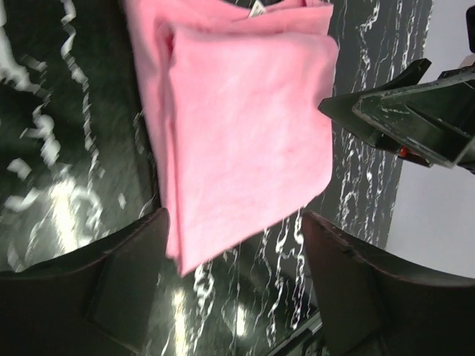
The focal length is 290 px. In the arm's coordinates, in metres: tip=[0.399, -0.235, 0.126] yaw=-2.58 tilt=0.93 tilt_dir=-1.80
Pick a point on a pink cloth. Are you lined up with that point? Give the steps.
Pink cloth: pixel (233, 84)
Where the gripper would land if lowered straight down: (136, 176)
Error right in the image: about 0.072 m
Error up in the image: about 0.072 m
Image right, in the arm's axes = (cos(yaw), sin(yaw)) = (cos(-2.58), sin(-2.58)) = (-0.846, -0.533)
Image up, in the arm's axes = (-sin(yaw), cos(yaw)) = (0.533, -0.846)
Move = error right * image right + error up * image up = 0.072 * (-0.846, -0.533) + 0.072 * (0.533, -0.846) = (-0.023, -0.099) m
Goal = tip + move = (0.399, -0.235) + (-0.023, -0.099) = (0.376, -0.334) m
Length of the move = sqrt((-0.023)^2 + (-0.099)^2) = 0.102 m
Lined up (within 0.02 m)? 0.102 >= 0.02, so no
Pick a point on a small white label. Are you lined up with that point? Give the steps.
Small white label: pixel (260, 11)
Where the gripper would land if lowered straight down: (136, 176)
Error right in the image: about 0.123 m
Error up in the image: about 0.139 m
Image right, in the arm's axes = (cos(yaw), sin(yaw)) = (cos(-2.58), sin(-2.58)) = (-0.846, -0.533)
Image up, in the arm's axes = (-sin(yaw), cos(yaw)) = (0.533, -0.846)
Move = error right * image right + error up * image up = 0.123 * (-0.846, -0.533) + 0.139 * (0.533, -0.846) = (-0.030, -0.183) m
Goal = tip + move = (0.399, -0.235) + (-0.030, -0.183) = (0.369, -0.418) m
Length of the move = sqrt((-0.030)^2 + (-0.183)^2) = 0.185 m
Lined up (within 0.02 m)? 0.185 >= 0.02, so no
